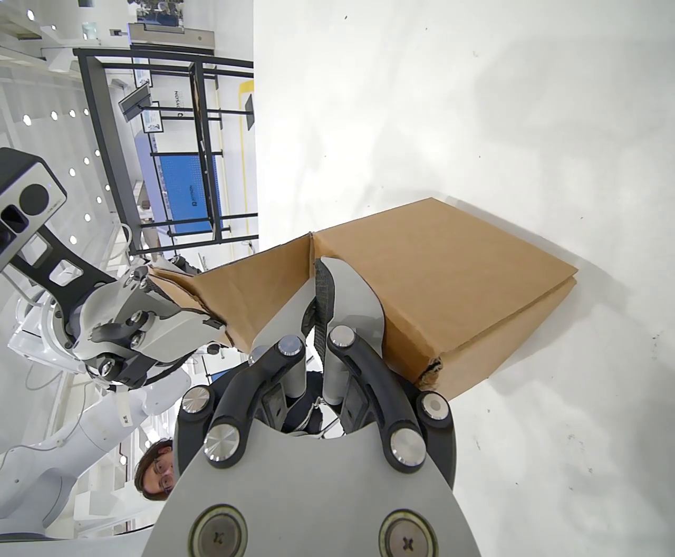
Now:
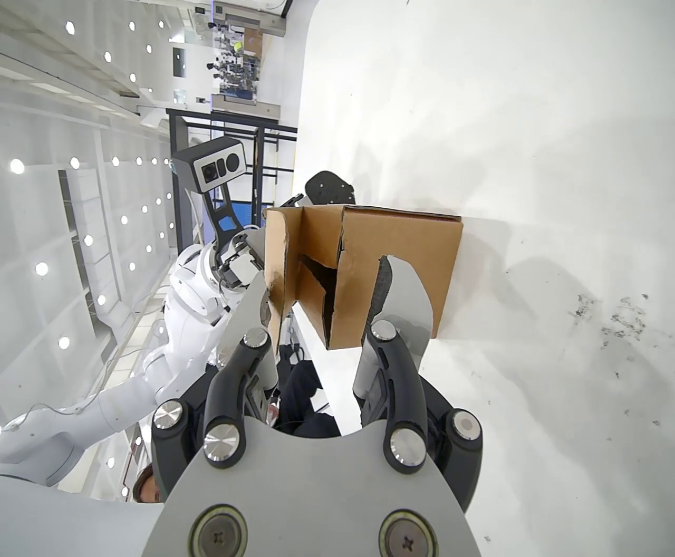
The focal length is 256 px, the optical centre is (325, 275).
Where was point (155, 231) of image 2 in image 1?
[90, 196]
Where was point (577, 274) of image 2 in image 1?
out of view
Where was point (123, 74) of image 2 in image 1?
[18, 13]
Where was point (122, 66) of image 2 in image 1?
[16, 4]
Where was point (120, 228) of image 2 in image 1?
hidden
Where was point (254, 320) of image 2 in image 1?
moved
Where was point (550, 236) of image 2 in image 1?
out of view
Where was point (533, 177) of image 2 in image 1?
out of view
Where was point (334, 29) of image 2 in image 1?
out of view
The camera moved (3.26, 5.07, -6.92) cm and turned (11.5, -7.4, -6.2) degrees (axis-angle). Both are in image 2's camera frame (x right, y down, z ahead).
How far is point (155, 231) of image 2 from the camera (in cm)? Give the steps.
In image 1: (90, 196)
Lens distortion: too large to triangulate
Depth by eye ~ 557.9 cm
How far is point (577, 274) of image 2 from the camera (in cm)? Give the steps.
In image 1: out of view, so can't triangulate
Depth by eye ~ 9.8 cm
